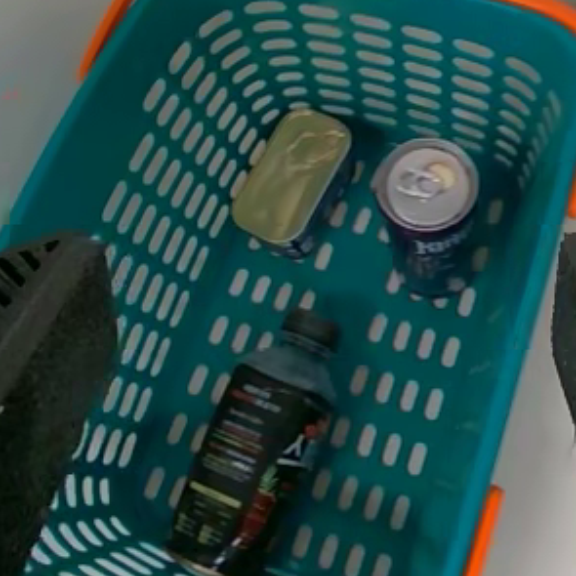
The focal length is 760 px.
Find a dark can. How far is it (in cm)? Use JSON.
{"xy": [426, 184], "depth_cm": 41.4}
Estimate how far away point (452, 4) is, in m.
0.437
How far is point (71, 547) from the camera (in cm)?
42.3
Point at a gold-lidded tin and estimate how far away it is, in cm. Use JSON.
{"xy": [295, 184], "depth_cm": 53.7}
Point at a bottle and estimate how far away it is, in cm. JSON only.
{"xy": [270, 422], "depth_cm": 45.6}
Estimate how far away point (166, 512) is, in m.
0.510
